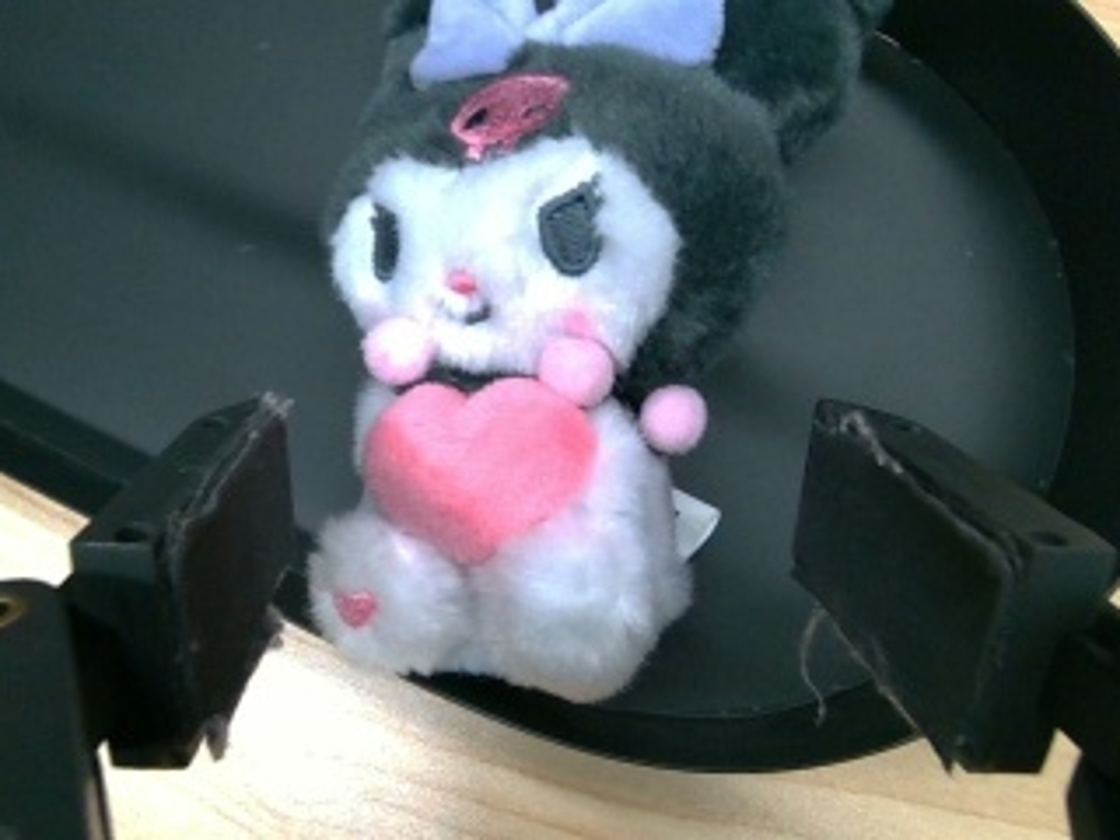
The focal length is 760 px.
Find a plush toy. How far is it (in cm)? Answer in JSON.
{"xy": [537, 351], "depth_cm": 10.5}
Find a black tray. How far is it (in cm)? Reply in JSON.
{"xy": [967, 264], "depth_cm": 14.5}
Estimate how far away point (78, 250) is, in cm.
16.9
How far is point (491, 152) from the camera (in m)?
0.11
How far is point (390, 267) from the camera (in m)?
0.12
